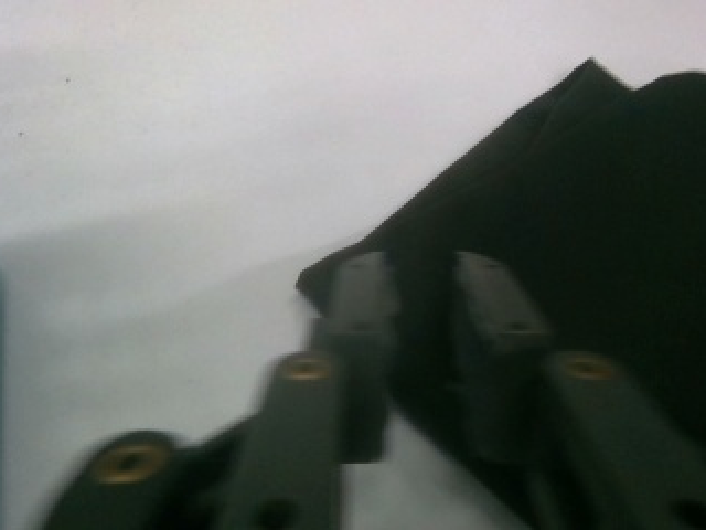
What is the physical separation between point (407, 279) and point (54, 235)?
96 millimetres

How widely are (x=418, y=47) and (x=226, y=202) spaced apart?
97 millimetres

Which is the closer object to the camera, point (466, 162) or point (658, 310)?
point (658, 310)

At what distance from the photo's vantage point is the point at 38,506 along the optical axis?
102mm

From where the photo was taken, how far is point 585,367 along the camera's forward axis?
0.068 m

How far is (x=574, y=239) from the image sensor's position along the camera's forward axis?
13.4 cm

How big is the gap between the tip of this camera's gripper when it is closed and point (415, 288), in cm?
0.4

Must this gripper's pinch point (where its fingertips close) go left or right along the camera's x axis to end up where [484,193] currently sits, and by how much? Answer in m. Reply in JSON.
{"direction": "right", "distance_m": 0.025}

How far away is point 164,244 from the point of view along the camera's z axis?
0.438 feet

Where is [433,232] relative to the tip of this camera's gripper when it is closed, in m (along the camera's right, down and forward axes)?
(0.007, -0.016, 0.015)

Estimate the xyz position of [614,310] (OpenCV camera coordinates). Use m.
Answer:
(0.067, 0.012, 0.119)

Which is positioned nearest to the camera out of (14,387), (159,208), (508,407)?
(508,407)

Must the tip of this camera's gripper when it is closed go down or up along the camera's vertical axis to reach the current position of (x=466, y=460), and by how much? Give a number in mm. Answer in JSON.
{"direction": "down", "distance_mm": 33}

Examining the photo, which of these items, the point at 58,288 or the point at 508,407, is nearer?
the point at 508,407

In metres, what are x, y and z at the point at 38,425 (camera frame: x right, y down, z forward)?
(-0.070, 0.036, 0.110)

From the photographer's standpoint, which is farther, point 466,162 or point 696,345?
point 466,162

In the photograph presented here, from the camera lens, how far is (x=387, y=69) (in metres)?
0.172

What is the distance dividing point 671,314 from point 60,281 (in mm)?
159

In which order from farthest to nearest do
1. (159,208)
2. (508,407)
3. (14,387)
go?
(159,208)
(14,387)
(508,407)

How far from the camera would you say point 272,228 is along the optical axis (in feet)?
0.452

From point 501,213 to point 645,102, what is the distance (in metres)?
0.085

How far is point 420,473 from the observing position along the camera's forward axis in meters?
0.109

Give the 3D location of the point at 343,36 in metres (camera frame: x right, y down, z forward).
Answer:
(-0.003, -0.086, 0.179)

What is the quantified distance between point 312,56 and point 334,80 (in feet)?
0.046

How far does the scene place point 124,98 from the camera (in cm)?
15.7

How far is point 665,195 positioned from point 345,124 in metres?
0.107

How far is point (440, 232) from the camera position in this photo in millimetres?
128
